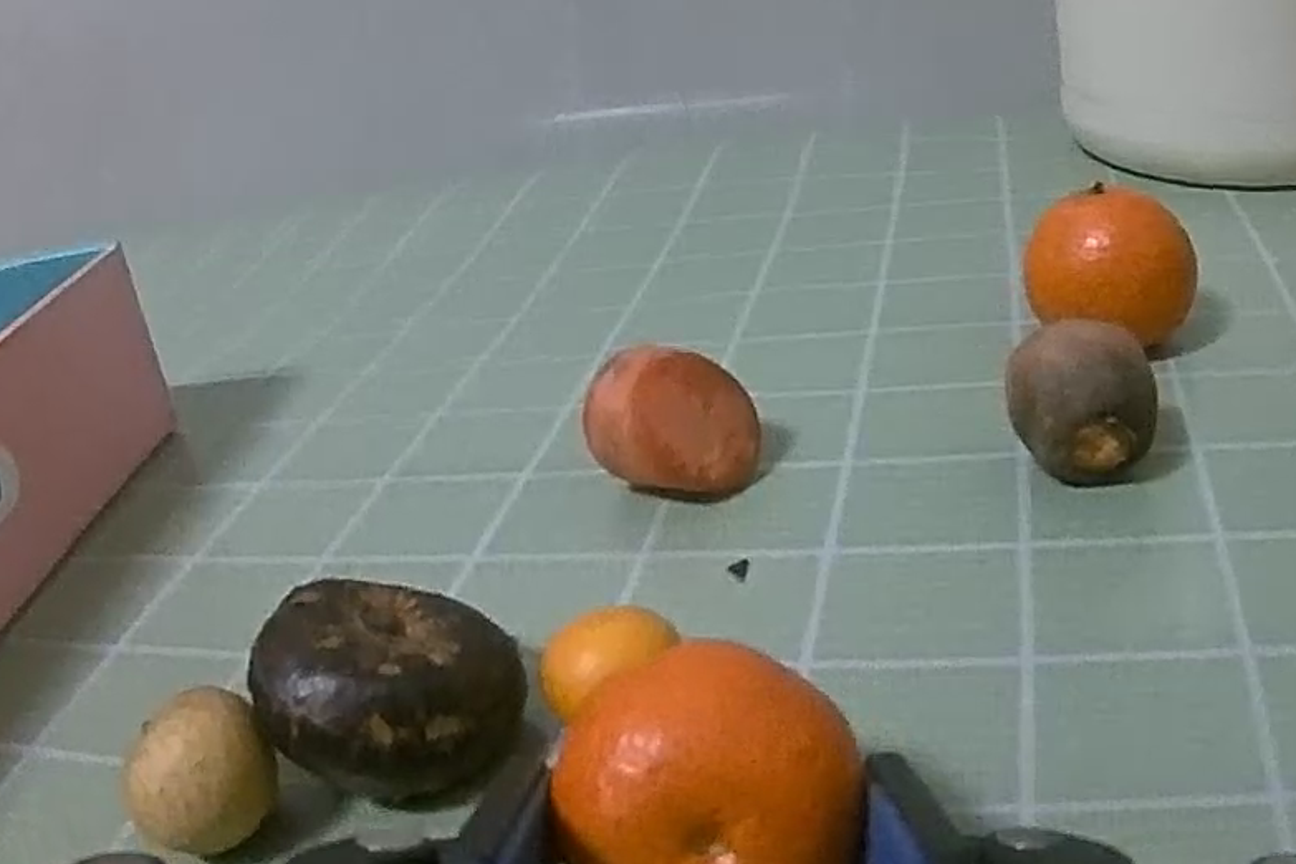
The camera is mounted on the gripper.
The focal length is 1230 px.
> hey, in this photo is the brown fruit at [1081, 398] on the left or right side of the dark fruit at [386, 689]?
right
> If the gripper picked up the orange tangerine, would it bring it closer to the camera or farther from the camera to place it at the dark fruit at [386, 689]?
farther
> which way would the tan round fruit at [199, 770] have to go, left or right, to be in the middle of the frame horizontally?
right
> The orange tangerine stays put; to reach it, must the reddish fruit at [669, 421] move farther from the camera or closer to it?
closer
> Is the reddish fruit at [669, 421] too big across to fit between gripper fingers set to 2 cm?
yes
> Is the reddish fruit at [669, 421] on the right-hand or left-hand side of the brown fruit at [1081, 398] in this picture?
left
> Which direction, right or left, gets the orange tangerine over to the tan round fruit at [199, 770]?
left
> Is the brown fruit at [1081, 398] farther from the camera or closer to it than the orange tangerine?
farther
